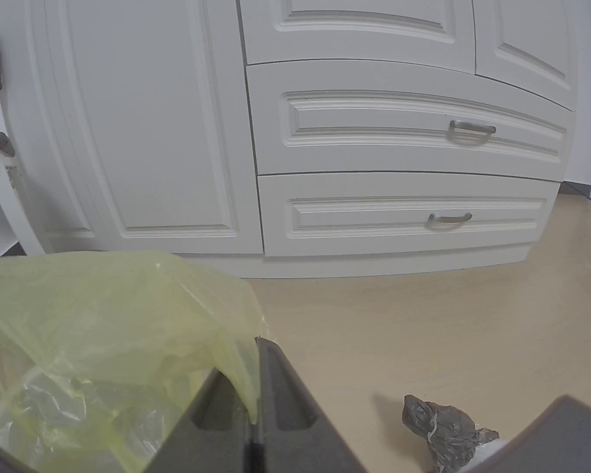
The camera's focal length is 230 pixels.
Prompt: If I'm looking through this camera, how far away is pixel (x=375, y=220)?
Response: 446 millimetres.

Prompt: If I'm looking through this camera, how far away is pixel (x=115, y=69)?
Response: 249 millimetres.

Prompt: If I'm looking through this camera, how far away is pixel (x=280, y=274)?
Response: 537 millimetres.

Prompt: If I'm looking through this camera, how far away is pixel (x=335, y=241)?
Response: 470 millimetres.

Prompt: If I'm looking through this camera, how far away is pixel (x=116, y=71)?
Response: 251 millimetres.

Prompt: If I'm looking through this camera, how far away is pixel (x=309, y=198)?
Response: 415 millimetres.

